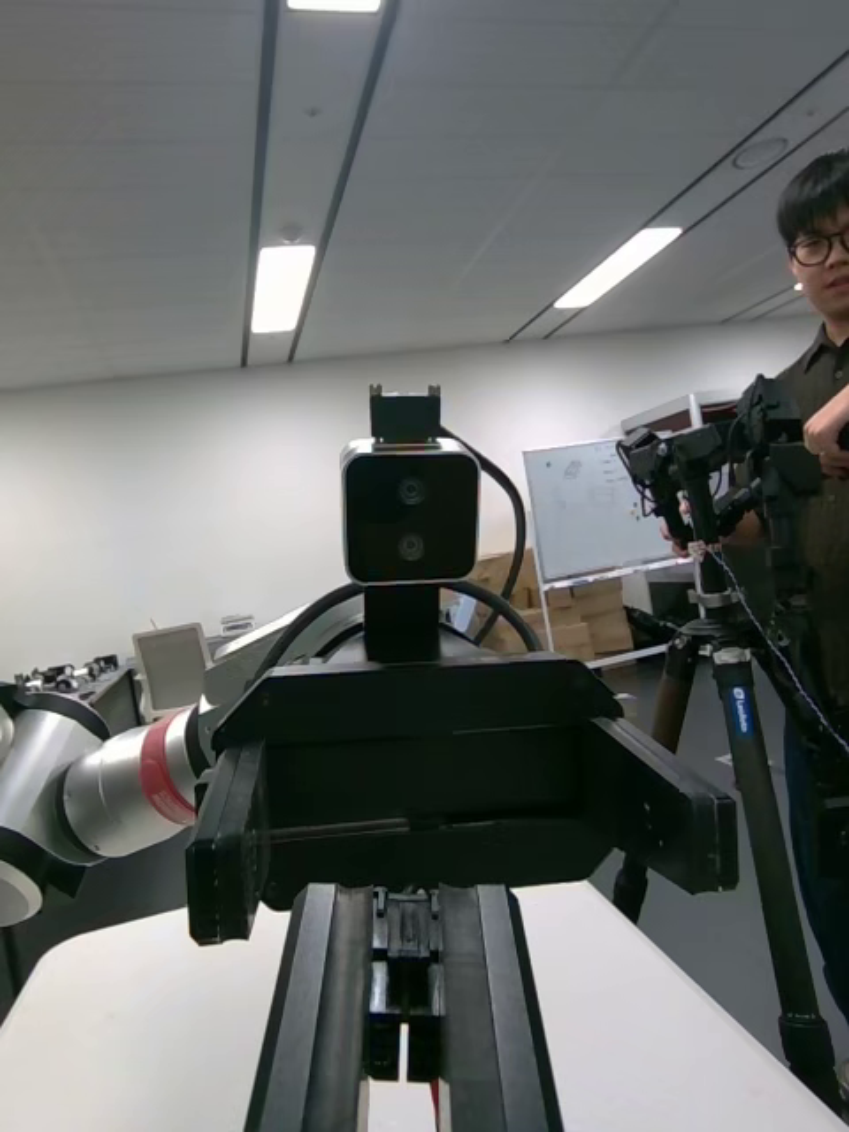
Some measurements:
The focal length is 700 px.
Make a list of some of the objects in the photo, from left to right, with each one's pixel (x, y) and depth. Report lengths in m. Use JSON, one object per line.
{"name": "brown cardboard box", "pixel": [558, 598], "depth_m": 4.898}
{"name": "brown cardboard box", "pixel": [558, 616], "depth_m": 4.878}
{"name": "brown cardboard box", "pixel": [573, 641], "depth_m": 4.865}
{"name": "whiteboard", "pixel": [588, 517], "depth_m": 4.820}
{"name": "brown cardboard box", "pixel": [598, 598], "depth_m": 4.962}
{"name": "brown cardboard box", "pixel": [611, 632], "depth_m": 4.949}
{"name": "black camera rig", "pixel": [701, 481], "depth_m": 0.925}
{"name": "black tripod", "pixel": [807, 1046], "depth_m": 0.764}

